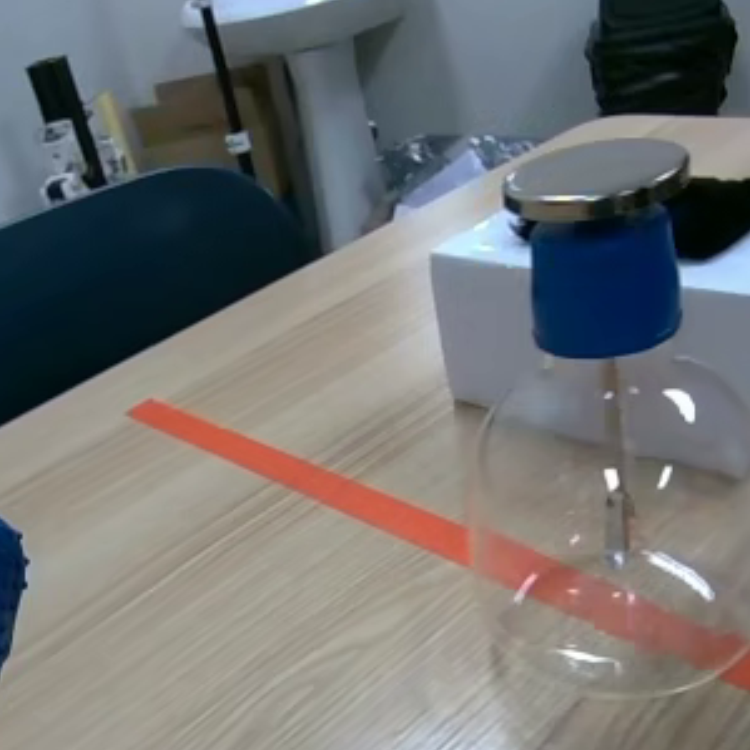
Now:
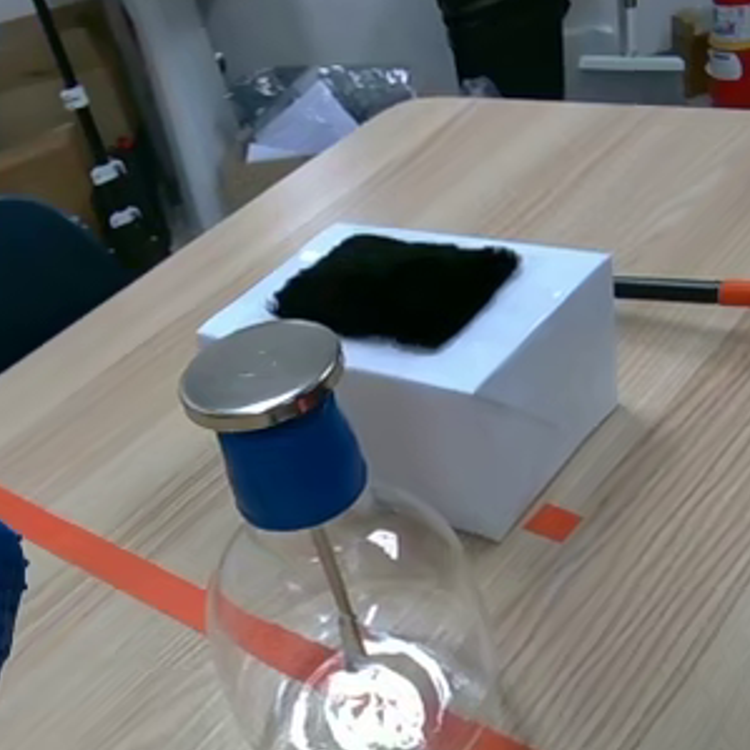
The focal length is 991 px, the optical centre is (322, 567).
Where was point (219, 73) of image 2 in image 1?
[371, 140]
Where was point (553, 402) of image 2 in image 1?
out of view
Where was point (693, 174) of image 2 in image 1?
out of view
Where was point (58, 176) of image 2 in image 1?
hidden
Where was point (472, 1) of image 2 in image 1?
[628, 84]
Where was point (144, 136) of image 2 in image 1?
[291, 196]
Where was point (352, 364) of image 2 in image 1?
hidden
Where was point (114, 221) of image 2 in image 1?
hidden
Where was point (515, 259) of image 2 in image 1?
out of view
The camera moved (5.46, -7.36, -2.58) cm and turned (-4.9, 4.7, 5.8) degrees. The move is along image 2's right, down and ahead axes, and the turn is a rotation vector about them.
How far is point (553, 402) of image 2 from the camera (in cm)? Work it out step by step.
Match in image 1: out of view, so can't triangulate
Depth ≈ 42.0 cm
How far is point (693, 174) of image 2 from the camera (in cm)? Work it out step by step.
Match in image 1: out of view, so can't triangulate
Depth ≈ 62.6 cm
